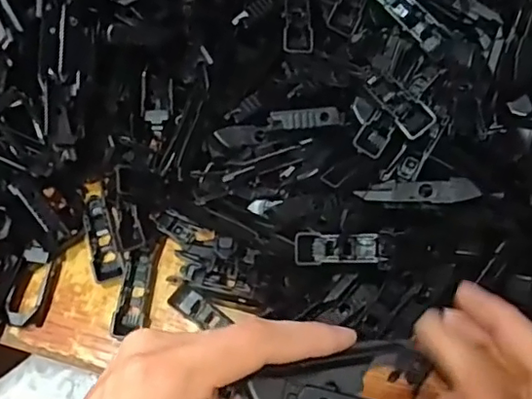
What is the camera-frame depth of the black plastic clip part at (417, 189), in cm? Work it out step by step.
Edges: (353, 192), (481, 192)
Real size across the view ~ 6.8 cm
Size in the image = 481 - 353 = 128 px
Focal length ~ 580 px
Depth = focal length * real size / size in the image = 580 * 6.8 / 128 = 30.8 cm
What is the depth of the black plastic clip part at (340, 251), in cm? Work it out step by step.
Edges: (293, 249), (383, 249)
Real size across the view ~ 5.1 cm
Size in the image = 383 - 293 = 90 px
Depth = focal length * real size / size in the image = 580 * 5.1 / 90 = 32.9 cm
